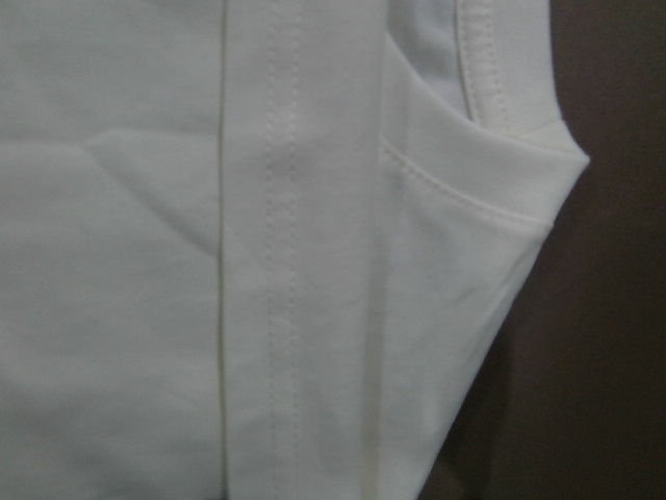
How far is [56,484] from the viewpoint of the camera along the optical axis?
0.427 ft

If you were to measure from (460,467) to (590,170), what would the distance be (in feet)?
0.34

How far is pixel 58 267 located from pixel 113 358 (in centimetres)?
2.8

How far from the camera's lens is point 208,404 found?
0.14 m

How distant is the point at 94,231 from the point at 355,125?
0.07 meters

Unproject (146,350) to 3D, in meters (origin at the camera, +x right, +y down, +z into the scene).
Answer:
(-0.052, 0.028, 0.132)

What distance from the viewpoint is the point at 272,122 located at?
13.0cm

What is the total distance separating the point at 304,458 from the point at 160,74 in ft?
0.37

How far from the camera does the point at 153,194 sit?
0.13 metres

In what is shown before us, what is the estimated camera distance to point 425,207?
0.457ft

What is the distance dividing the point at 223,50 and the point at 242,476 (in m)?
0.12

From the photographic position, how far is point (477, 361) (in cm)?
14.6

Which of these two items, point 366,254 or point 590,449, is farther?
point 590,449

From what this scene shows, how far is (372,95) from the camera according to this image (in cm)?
13.3

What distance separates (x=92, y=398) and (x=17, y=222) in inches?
1.97

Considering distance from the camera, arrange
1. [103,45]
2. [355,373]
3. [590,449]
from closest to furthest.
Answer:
[103,45]
[355,373]
[590,449]

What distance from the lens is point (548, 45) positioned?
0.14 metres

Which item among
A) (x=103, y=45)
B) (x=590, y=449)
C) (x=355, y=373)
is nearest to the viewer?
(x=103, y=45)

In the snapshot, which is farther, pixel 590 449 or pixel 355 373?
pixel 590 449

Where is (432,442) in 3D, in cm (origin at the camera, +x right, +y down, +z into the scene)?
(3.0, 5.9, 14.7)

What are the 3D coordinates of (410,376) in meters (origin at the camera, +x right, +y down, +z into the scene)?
(0.023, 0.038, 0.144)

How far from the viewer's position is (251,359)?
0.447 ft
